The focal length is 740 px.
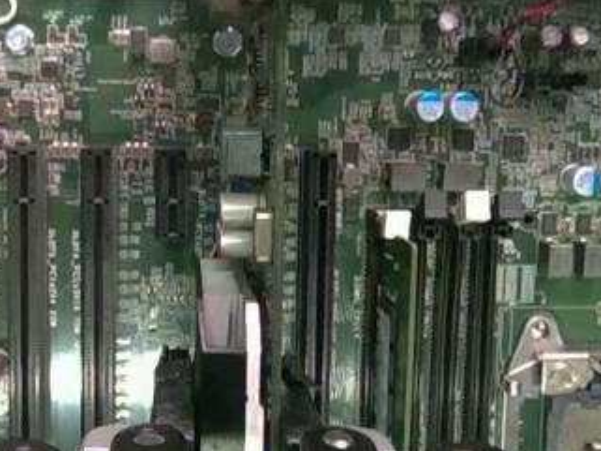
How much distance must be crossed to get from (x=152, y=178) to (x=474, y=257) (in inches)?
3.74

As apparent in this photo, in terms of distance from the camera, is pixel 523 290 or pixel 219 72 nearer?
pixel 219 72

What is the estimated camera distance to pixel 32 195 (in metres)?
0.198

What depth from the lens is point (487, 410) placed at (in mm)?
231

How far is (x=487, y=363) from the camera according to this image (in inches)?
9.01

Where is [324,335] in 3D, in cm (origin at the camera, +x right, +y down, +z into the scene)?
(0.6, 3.1, 21.8)

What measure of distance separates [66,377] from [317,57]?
4.57 inches

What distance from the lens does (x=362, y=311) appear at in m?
0.221

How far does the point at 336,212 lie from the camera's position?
0.213 meters

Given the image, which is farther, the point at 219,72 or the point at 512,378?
the point at 512,378

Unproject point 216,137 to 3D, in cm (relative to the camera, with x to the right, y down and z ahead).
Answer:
(-2.4, -2.5, 20.7)

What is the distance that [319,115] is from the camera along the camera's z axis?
0.210 m

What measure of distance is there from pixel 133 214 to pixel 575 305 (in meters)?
0.132

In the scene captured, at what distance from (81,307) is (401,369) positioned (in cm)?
9.4

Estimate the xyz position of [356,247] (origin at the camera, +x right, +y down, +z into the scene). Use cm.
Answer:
(1.6, 0.6, 21.8)

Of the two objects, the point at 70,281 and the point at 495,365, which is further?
the point at 495,365

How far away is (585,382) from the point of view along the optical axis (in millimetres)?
233

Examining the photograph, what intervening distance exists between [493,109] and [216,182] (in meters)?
0.082

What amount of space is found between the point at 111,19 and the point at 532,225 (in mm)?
134

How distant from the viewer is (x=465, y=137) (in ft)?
0.714

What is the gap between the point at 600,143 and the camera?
22.5 cm
